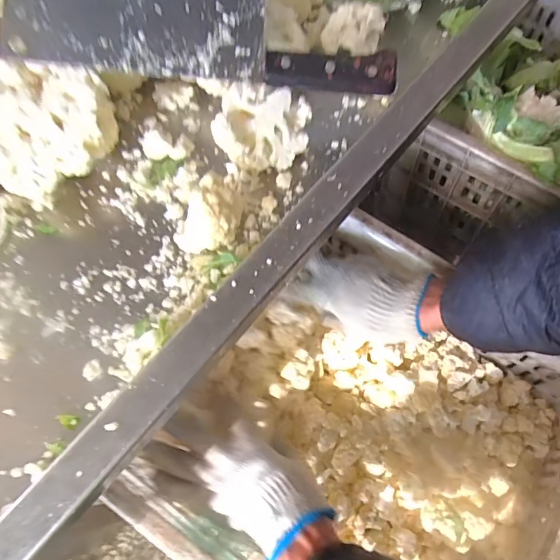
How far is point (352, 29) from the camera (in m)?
0.37
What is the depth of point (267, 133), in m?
0.32
